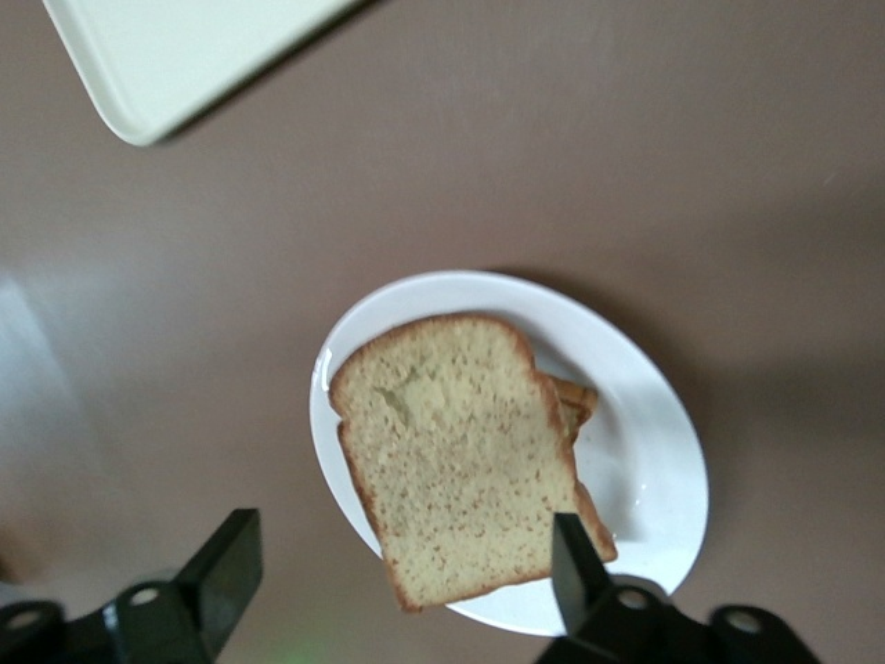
Operator: Operator check: the plate at (649, 471) left or right of TCP?
Robot: right
Operator: Would the plate at (649, 471) remain out ahead of the end effector after it moves 6.4 cm forward?
Robot: yep
